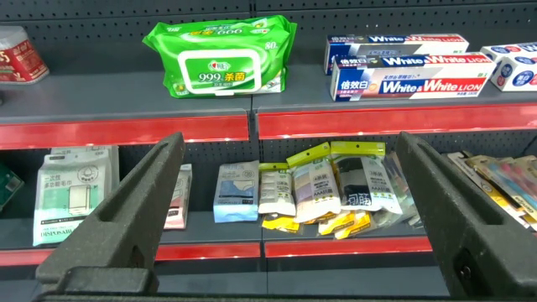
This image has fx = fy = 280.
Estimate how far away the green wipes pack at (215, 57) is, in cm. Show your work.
Physical size ≈ 18.3 cm
Opposite edges: (163, 61), (289, 53)
Size in pixels = sqrt((289 - 163)^2 + (61 - 53)^2) = 126 px
Depth = focal length * physical size / size in pixels = 280 * 18.3 / 126 = 40.7 cm
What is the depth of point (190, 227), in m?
0.758
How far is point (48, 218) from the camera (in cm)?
73.0
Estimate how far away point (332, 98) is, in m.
0.432
